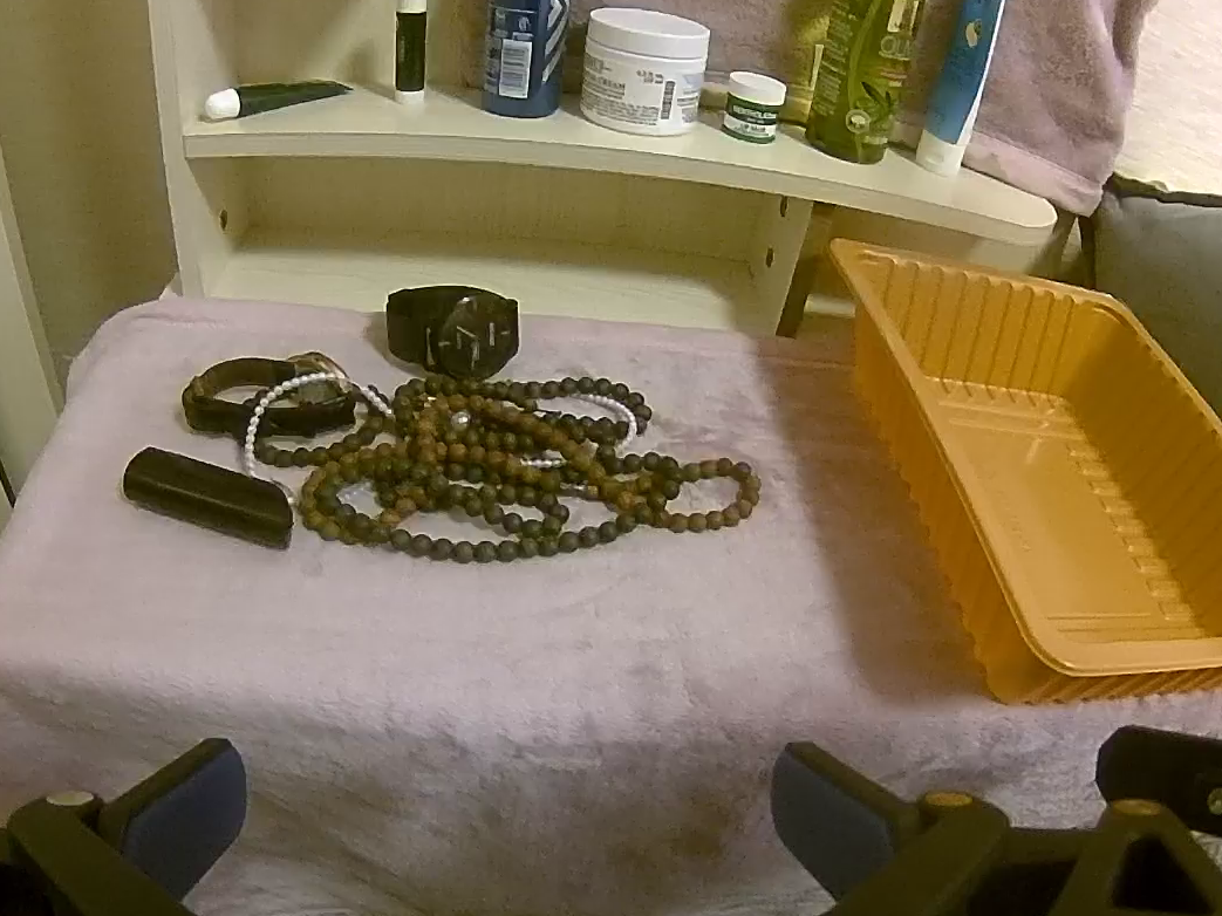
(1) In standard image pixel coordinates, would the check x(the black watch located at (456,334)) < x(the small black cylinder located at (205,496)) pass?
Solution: no
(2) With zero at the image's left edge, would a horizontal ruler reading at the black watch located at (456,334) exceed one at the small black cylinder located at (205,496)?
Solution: yes
